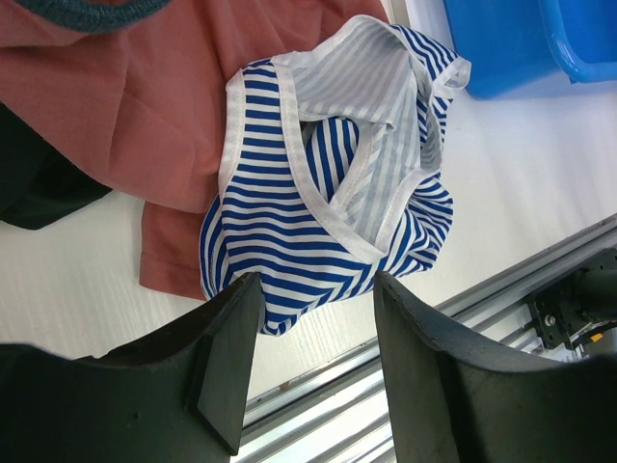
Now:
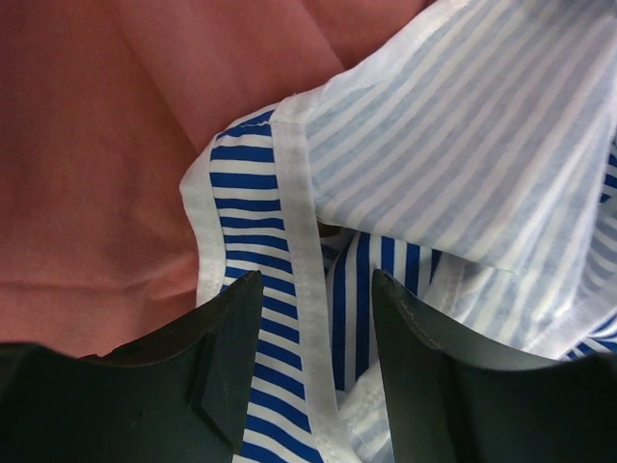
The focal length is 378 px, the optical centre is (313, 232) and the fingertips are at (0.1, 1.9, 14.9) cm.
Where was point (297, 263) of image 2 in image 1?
[287, 139]
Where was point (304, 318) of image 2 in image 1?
[294, 170]
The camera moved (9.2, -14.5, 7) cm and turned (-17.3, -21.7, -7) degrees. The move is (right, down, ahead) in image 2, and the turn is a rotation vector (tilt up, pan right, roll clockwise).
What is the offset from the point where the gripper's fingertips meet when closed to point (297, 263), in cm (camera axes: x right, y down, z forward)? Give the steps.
In image 1: (287, 139)
Lens distortion: small
Corrected for the turn = (287, 139) rotated by (17.3, 21.7, 7) degrees = (464, -1)
Shift in y = -1 − 263 = -264 px
Pixels from centre = -1 − 232 = -233 px
Depth = (focal length × move down − pixels from centre × move ahead) / shift = (378 × (-14.5) − (-233) × 7) / (-264) = (-5481 − (-1631)) / (-264) = -3850 / (-264) = 14.6 cm
Right of the camera = (x − centre x) × depth / focal length = (297 − 313) × 14.6 / 378 = -0.6 cm
Down from the camera = (y − centre y) × depth / focal length = (263 − 232) × 14.6 / 378 = 1.2 cm
From the fingertips = (right, down, depth) − fingertips = (-0.6, 1.2, 14.6) − (0.1, 1.9, 14.9) = (-0.7, -0.7, -0.3) cm
If I closed now, would that point be between the fingertips? yes
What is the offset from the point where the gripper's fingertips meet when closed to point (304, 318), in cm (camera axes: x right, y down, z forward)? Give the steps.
In image 1: (294, 170)
Lens distortion: small
Corrected for the turn = (294, 170) rotated by (17.3, 21.7, 7) degrees = (466, 41)
Shift in y = 41 − 318 = -277 px
Pixels from centre = 41 − 232 = -191 px
Depth = (focal length × move down − pixels from centre × move ahead) / shift = (378 × (-14.5) − (-191) × 7) / (-277) = (-5481 − (-1337)) / (-277) = -4144 / (-277) = 15.0 cm
Right of the camera = (x − centre x) × depth / focal length = (304 − 313) × 15.0 / 378 = -0.4 cm
Down from the camera = (y − centre y) × depth / focal length = (318 − 232) × 15.0 / 378 = 3.4 cm
From the fingertips = (right, down, depth) − fingertips = (-0.4, 3.4, 15.0) − (0.1, 1.9, 14.9) = (-0.5, 1.5, 0.1) cm
If I closed now, would that point be between the fingertips? yes
